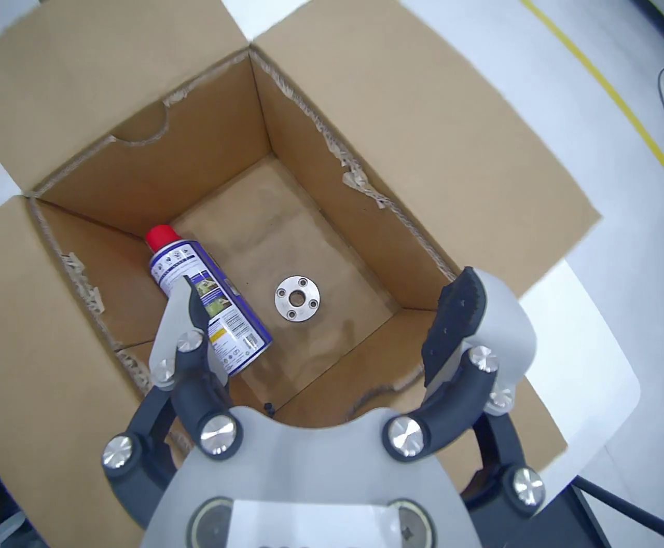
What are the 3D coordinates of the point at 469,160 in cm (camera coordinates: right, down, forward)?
(11.2, -8.1, 18.6)

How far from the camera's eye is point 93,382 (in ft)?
0.518

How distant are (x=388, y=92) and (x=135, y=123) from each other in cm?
21.4

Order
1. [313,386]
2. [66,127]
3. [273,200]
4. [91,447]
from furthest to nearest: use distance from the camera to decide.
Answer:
[273,200], [313,386], [66,127], [91,447]

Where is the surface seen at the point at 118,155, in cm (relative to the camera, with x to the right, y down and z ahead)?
(-18.4, -9.6, 20.8)

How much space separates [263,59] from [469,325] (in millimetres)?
260

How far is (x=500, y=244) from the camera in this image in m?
0.181

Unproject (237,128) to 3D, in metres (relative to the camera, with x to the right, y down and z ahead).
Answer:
(-0.100, -0.155, 0.276)

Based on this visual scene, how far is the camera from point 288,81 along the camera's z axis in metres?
0.204

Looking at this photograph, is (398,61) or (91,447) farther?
(398,61)

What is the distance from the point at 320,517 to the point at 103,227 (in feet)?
1.091

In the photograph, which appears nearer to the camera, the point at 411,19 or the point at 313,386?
the point at 411,19

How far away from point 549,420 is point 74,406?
34.5 cm

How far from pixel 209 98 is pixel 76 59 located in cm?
10.5

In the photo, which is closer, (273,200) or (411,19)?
(411,19)

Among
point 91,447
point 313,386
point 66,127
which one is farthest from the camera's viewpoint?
point 313,386

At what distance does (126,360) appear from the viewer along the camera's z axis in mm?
169

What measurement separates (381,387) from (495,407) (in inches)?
5.14

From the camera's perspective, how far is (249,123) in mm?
284

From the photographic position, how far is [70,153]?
0.605 feet

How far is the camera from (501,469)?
6.0 centimetres

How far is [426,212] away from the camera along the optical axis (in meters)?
0.186

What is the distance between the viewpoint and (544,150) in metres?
0.183
